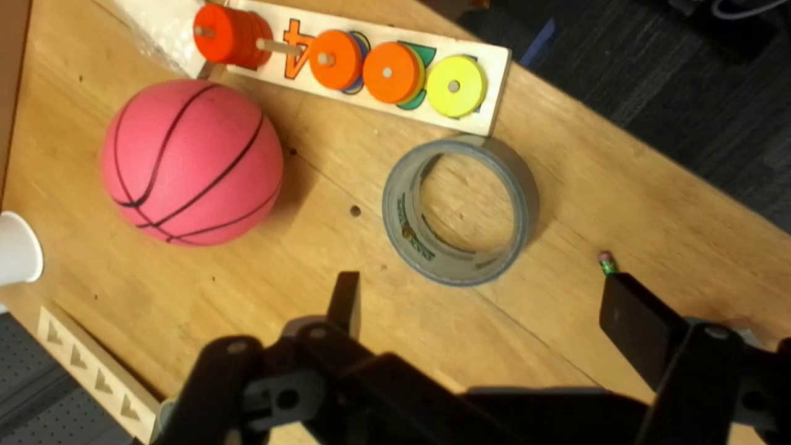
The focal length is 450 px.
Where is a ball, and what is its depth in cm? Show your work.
Location: (193, 153)
Edge pixels: (192, 80), (192, 245)
Size in the image = 245 - 80 = 165 px
True size ≈ 10.9 cm
Distance from the camera = focal length * true size / size in the image = 450 * 10.9 / 165 = 29.7 cm
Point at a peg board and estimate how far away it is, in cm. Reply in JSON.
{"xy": [298, 25], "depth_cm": 31.8}
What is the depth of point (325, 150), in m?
0.353
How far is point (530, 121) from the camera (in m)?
0.288
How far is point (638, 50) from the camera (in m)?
1.027
